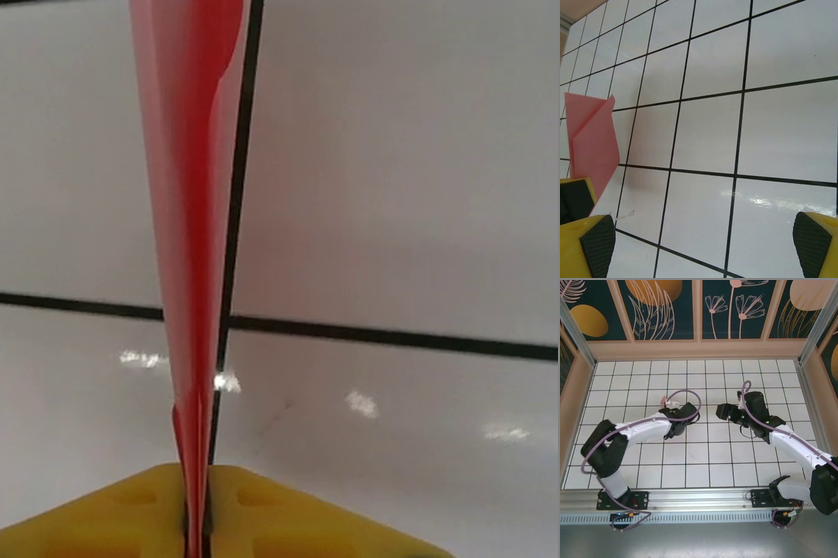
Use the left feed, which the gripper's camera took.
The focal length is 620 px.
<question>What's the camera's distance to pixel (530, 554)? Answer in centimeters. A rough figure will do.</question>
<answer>The camera is 14cm from pixel (530, 554).</answer>
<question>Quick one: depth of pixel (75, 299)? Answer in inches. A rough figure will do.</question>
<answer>7in or so.</answer>
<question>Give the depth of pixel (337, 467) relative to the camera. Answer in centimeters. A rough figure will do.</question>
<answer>It's about 15cm away.</answer>
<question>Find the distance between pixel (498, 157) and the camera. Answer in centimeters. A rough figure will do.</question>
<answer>The depth is 16cm.</answer>
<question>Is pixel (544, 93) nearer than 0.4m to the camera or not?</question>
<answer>Yes.</answer>
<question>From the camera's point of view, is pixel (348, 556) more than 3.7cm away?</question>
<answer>Yes.</answer>
